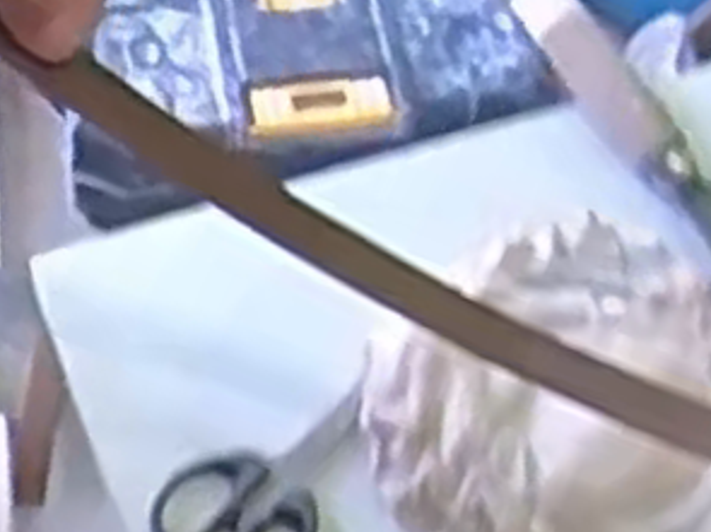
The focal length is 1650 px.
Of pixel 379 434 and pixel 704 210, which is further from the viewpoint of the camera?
pixel 704 210

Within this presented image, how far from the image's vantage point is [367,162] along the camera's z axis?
2.470 ft

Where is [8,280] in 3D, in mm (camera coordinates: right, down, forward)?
(-217, 9, 1017)

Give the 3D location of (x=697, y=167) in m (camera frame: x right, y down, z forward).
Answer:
(0.150, -0.044, 0.746)

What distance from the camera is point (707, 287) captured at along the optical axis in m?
0.71

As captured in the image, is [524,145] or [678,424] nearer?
[678,424]

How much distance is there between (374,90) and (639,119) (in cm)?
32.2

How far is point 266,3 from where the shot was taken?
1.08 meters

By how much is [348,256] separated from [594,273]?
152mm

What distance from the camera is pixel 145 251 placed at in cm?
70.5

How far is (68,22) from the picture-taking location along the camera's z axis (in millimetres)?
562

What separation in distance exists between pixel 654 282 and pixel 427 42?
39.6cm

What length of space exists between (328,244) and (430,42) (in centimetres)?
49.4

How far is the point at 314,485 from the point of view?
2.134 feet

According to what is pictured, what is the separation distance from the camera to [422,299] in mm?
600

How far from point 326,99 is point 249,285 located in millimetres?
363

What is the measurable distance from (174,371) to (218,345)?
0.02m

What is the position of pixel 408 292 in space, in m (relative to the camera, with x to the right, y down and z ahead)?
(0.019, 0.010, 0.602)

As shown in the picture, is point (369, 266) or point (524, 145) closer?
point (369, 266)

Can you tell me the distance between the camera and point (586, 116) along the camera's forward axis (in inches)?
29.82

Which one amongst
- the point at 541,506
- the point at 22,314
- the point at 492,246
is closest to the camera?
the point at 541,506

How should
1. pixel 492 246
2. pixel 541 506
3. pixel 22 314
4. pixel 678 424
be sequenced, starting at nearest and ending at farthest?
pixel 678 424, pixel 541 506, pixel 492 246, pixel 22 314

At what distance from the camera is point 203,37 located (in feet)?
3.45
